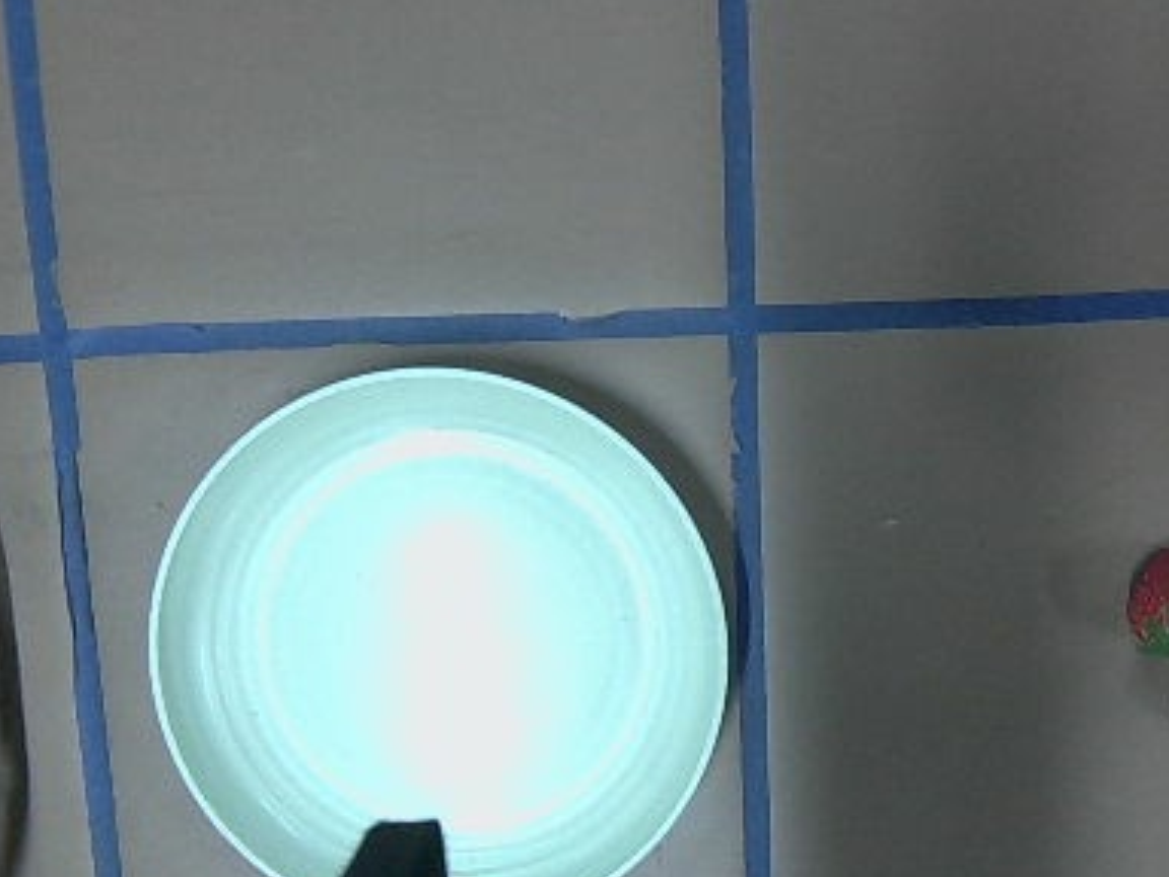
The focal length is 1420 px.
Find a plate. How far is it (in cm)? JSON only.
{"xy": [436, 601], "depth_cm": 49.8}
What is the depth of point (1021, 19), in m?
0.477
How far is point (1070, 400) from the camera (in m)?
0.498
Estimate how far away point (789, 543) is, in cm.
50.4
